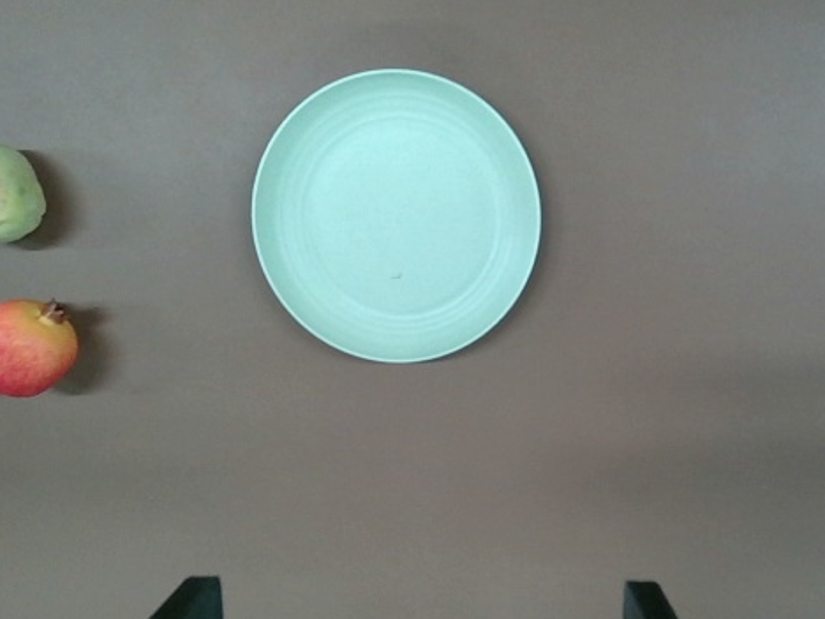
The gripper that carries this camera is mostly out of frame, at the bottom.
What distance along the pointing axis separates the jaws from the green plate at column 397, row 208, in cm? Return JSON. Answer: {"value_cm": 40.6}
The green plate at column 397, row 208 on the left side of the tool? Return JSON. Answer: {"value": true}
